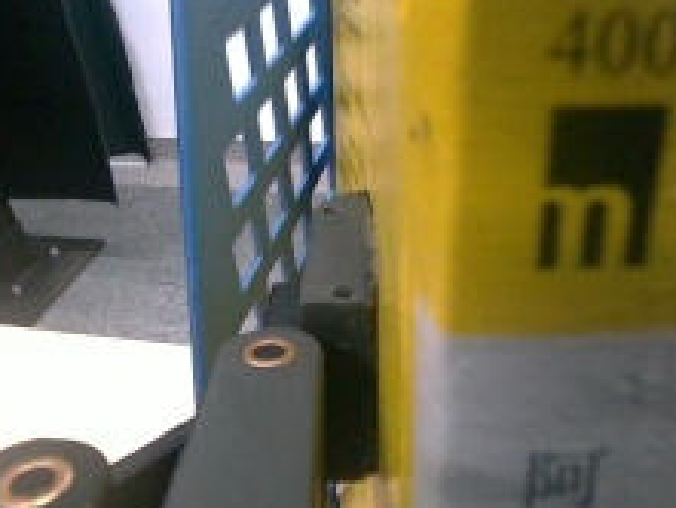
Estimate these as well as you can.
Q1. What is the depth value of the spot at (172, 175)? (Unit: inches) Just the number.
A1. 75.2

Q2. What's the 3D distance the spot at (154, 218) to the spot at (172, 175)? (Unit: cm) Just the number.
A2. 21.2

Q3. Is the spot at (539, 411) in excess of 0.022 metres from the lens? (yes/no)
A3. Yes.

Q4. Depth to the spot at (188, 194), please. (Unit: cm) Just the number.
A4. 11.8

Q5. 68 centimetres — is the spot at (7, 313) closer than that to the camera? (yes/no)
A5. No.

